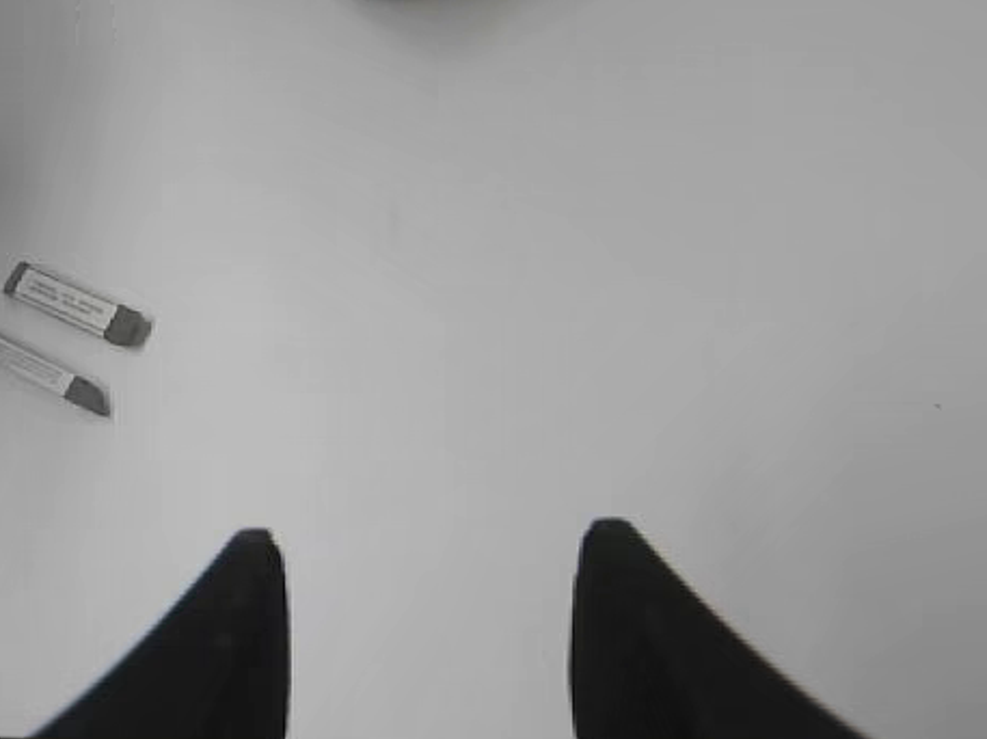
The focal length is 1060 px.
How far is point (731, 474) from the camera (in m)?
0.410
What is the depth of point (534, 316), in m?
0.432
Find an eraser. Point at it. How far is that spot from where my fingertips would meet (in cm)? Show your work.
Where the fingertips would meet: at (432, 607), depth ≈ 12.1 cm
Eraser: at (33, 284), depth ≈ 44.3 cm
Ahead = object depth - fingertip depth = 44.3 - 12.1 = 32.2 cm
Right of the fingertips ≈ -16.9 cm
Down from the fingertips ≈ -6.8 cm
Straight-line distance = √(ahead² + right² + down²) = √(32.2² + (-16.9)² + (-6.8)²) = 37.0 cm
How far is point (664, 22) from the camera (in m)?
0.459
